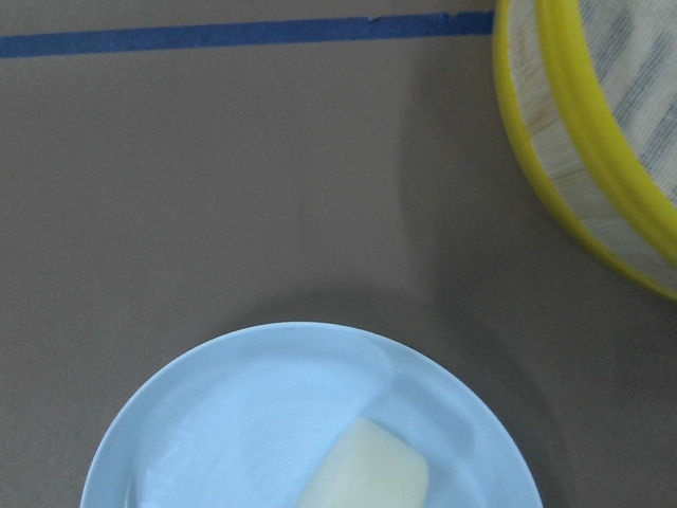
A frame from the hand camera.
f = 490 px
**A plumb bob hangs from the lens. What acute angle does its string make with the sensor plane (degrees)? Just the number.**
85

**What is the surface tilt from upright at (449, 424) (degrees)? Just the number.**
65

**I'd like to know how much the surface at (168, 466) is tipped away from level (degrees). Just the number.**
7

